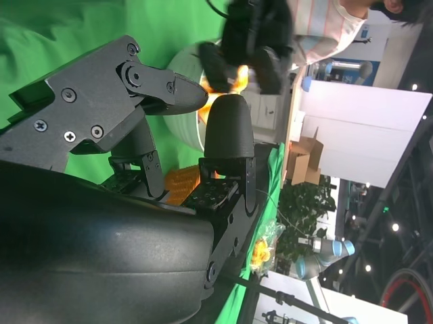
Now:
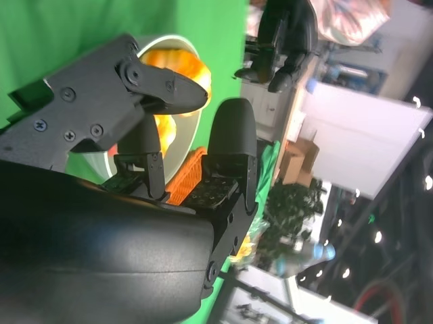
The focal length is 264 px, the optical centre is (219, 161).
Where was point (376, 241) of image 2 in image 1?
[393, 231]
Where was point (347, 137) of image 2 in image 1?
[349, 130]
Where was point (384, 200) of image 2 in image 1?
[395, 187]
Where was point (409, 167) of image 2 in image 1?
[416, 152]
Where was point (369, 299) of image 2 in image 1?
[394, 293]
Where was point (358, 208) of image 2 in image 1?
[370, 200]
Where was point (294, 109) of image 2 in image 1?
[293, 109]
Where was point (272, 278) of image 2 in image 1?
[294, 281]
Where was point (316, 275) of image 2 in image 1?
[339, 273]
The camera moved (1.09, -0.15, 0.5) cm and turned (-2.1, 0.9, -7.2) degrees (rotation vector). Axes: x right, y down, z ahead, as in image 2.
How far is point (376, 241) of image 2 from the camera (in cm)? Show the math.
Match in image 1: (393, 231)
Lens distortion: small
Corrected for the turn = (393, 231) rotated by (2.1, -0.9, 7.2) degrees = (376, 241)
Shift in x = 376 − 376 = 0 px, too small to triangulate
Estimated depth ≈ 476.1 cm
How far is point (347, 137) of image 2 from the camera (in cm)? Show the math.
Match in image 1: (349, 130)
Lens distortion: small
Corrected for the turn = (349, 130) rotated by (2.1, -0.9, 7.2) degrees = (348, 137)
Shift in x = 348 − 347 = 1 px, too small to triangulate
Estimated depth ≈ 240.1 cm
